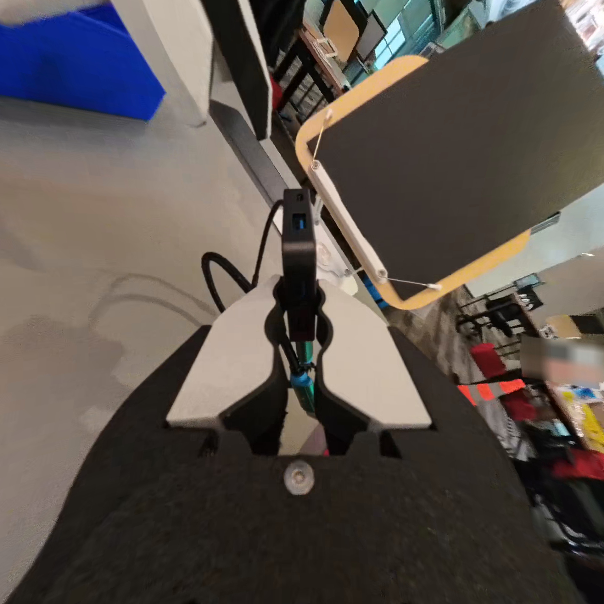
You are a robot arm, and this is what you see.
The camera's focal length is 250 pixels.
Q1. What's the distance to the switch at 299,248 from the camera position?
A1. 9.5 cm

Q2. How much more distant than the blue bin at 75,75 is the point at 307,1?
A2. 223.2 cm

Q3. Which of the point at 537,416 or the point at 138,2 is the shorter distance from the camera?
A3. The point at 138,2

